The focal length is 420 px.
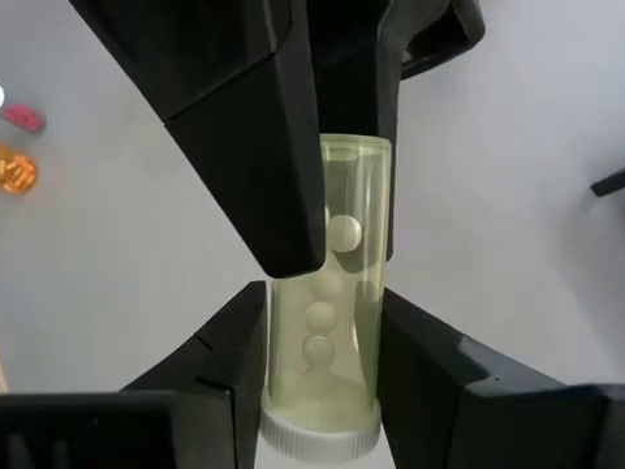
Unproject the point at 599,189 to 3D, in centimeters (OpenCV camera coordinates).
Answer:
(21.5, -3.4, 32.9)

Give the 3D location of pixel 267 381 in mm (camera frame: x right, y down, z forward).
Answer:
(-10, 31, 88)

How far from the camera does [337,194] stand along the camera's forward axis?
8.6cm

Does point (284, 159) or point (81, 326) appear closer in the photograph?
point (284, 159)

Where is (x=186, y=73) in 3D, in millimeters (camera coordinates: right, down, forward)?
(-23, -29, 74)

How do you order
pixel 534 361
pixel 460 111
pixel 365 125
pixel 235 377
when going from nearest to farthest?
pixel 235 377
pixel 365 125
pixel 534 361
pixel 460 111

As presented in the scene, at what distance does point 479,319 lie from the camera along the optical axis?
13.04 inches

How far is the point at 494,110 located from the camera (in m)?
0.35

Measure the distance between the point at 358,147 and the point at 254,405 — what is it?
0.179 ft

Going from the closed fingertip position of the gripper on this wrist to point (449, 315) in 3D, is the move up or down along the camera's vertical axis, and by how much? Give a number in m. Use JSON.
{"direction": "down", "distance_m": 0.045}

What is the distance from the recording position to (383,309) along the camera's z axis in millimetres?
89

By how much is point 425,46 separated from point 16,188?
382mm

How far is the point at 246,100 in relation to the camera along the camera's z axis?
0.07m

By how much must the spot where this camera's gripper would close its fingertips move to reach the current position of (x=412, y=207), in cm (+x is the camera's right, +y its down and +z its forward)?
(7.7, -3.9, 23.7)

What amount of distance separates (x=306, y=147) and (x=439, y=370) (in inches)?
1.60

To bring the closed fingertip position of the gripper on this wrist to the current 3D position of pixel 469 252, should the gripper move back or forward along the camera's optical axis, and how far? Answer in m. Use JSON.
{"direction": "forward", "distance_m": 0.229}

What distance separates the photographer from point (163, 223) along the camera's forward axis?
0.36 meters

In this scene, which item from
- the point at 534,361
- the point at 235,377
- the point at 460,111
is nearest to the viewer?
the point at 235,377

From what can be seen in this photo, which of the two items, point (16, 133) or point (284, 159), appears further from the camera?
point (16, 133)

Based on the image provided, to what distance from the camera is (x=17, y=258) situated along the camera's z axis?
1.222ft

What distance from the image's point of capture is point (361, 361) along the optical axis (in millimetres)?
85

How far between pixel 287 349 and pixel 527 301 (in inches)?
11.72

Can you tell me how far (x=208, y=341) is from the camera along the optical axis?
0.07 meters

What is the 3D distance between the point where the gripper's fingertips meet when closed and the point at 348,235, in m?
0.03

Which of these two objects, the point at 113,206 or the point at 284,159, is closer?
the point at 284,159

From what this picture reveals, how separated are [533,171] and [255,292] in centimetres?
31.4

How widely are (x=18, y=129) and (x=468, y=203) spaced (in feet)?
1.37
